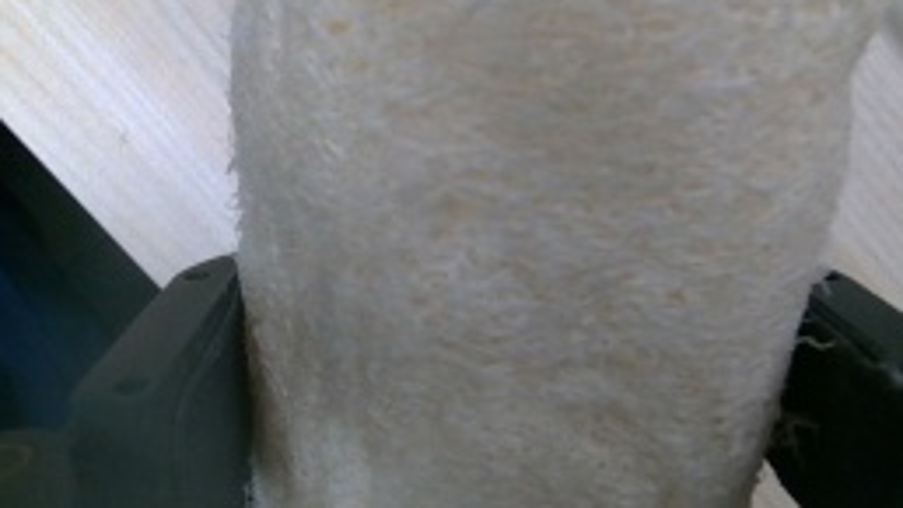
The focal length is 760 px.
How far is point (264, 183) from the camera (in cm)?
6.9
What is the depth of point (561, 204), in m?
0.06
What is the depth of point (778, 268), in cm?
6.5
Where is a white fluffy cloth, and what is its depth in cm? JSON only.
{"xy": [544, 106], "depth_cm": 5.8}
